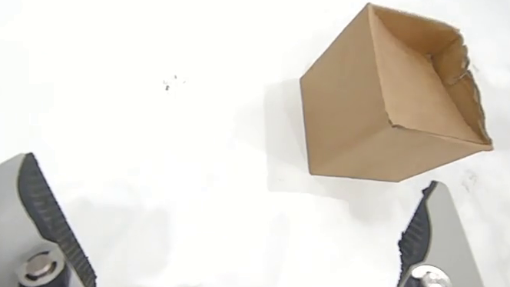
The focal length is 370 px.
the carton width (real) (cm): 11.2
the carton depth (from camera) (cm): 19.4
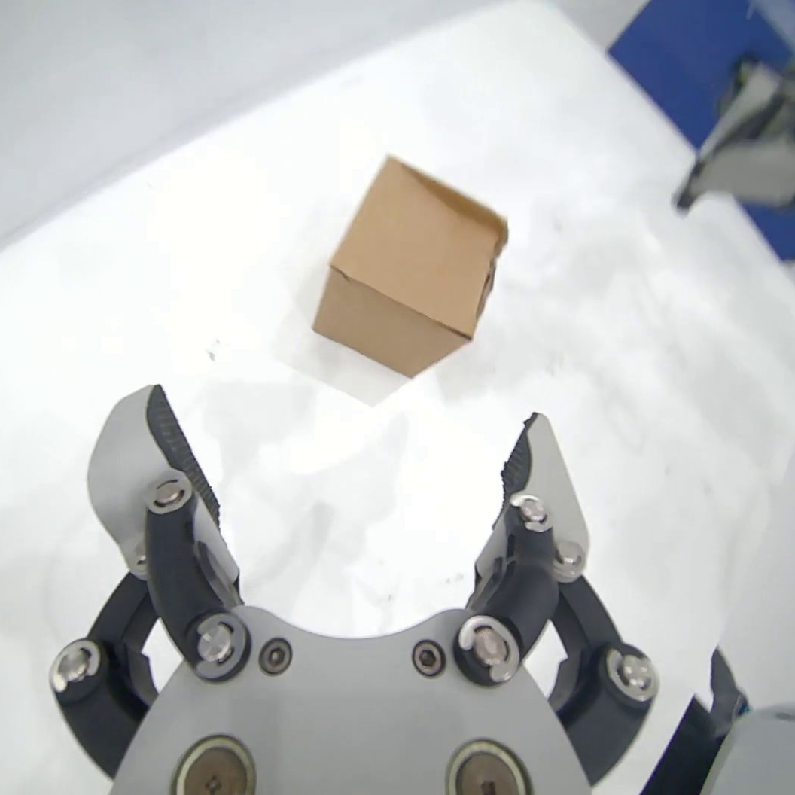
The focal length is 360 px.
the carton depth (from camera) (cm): 18.7
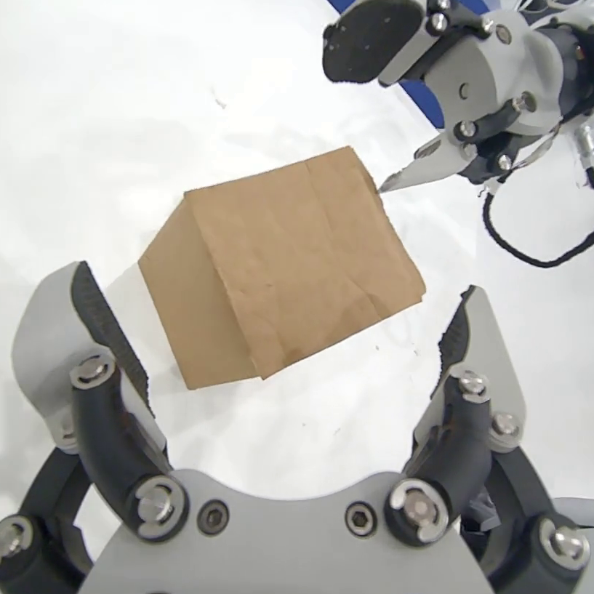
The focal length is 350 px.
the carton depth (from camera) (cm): 14.6
